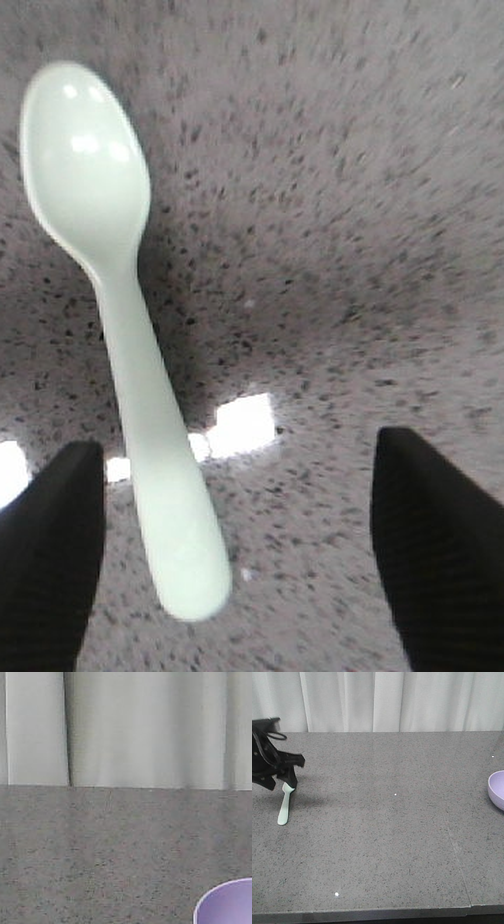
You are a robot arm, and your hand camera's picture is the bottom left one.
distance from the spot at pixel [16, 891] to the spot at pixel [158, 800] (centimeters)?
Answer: 26.8
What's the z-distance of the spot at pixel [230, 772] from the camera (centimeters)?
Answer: 87.1
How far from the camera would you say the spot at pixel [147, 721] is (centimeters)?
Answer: 84.9
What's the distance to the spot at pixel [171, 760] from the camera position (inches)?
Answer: 34.1
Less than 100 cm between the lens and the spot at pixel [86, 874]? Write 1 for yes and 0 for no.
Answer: 1
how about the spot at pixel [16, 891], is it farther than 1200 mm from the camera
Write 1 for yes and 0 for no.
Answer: 0
